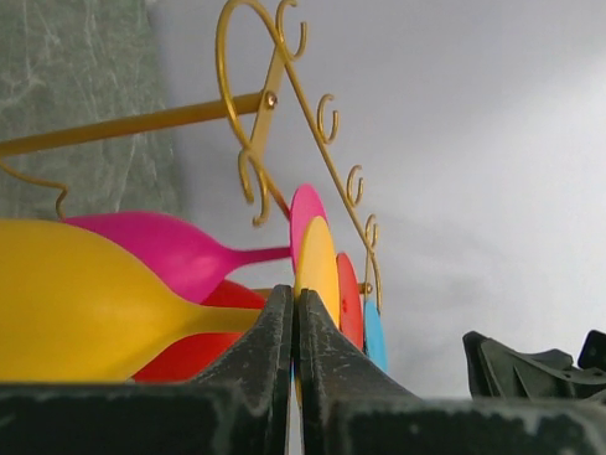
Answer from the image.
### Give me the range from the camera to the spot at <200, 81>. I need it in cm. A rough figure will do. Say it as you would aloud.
Seventy-nine centimetres

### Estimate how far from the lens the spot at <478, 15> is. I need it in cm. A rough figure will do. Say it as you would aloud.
Sixty-six centimetres

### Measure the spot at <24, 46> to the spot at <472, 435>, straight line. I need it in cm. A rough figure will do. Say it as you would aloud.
Sixty centimetres

